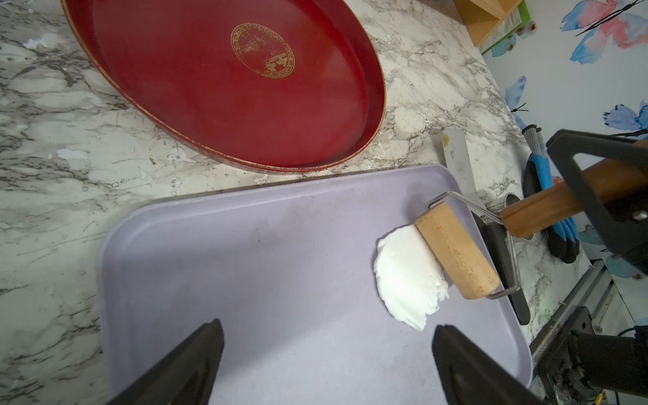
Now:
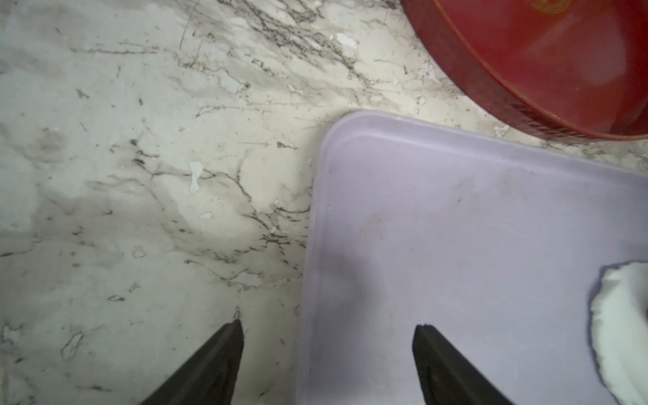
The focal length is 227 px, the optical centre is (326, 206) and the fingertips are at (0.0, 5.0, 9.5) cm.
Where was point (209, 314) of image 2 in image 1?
out of view
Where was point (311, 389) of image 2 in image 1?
out of view
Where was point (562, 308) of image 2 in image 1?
[353, 282]
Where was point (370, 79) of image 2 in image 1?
[112, 182]
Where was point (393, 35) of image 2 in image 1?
[131, 133]
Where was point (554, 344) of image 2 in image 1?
[353, 311]
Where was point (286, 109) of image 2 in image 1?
[2, 250]
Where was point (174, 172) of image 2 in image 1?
out of view
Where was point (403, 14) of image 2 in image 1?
[138, 111]
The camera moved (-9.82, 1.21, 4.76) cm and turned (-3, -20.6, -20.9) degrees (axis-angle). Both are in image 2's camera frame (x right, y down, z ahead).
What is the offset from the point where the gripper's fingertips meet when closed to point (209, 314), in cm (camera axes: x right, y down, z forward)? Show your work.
Same point in image 1: out of view, so can't triangulate
Estimated depth ≈ 11.1 cm
Right of the camera ≈ -5.7 cm
Down from the camera ≈ 4.9 cm
Offset = (right, down, depth) - fingertips = (-5.7, 4.9, 11.1) - (0.0, 5.0, 9.5) = (-5.7, -0.1, 1.6) cm
Would closing now pinch that exact spot? no
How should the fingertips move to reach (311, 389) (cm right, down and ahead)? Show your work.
Same point in image 1: out of view, so can't triangulate
Estimated depth ≈ 11.2 cm
Right of the camera ≈ -0.8 cm
Down from the camera ≈ 8.5 cm
Offset = (right, down, depth) - fingertips = (-0.8, 8.5, 11.2) - (0.0, 5.0, 9.5) = (-0.8, 3.5, 1.7) cm
Would closing now pinch that exact spot? no
